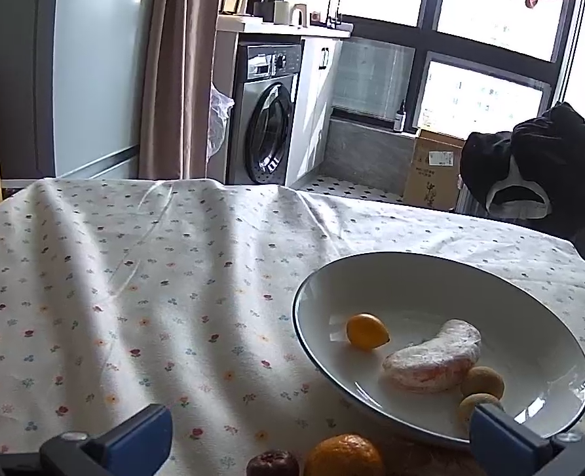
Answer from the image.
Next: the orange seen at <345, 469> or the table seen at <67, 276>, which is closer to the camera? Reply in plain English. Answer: Comparing the orange seen at <345, 469> with the table seen at <67, 276>, the nearer to the camera is the orange.
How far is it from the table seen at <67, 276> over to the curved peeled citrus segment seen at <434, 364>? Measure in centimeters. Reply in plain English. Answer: distance from the table seen at <67, 276> to the curved peeled citrus segment seen at <434, 364> is roughly 27.9 centimetres
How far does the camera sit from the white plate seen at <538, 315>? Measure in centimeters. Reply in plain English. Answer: Measured from the camera, the white plate seen at <538, 315> is 34.1 centimetres away.
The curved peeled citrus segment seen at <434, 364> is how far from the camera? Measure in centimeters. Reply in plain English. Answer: The curved peeled citrus segment seen at <434, 364> has a depth from the camera of 28.8 centimetres.
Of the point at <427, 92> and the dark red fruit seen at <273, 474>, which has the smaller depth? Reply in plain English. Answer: Depth-wise, of the point at <427, 92> and the dark red fruit seen at <273, 474>, the nearer is the dark red fruit seen at <273, 474>.
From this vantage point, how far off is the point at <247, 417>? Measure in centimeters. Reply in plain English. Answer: From the lens, the point at <247, 417> is about 26.3 centimetres away.
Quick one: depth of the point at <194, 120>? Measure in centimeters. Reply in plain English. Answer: From the lens, the point at <194, 120> is about 136.1 centimetres away.
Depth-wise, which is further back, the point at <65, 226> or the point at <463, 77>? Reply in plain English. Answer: Comparing the point at <463, 77> and the point at <65, 226>, the more distant object is the point at <463, 77>.
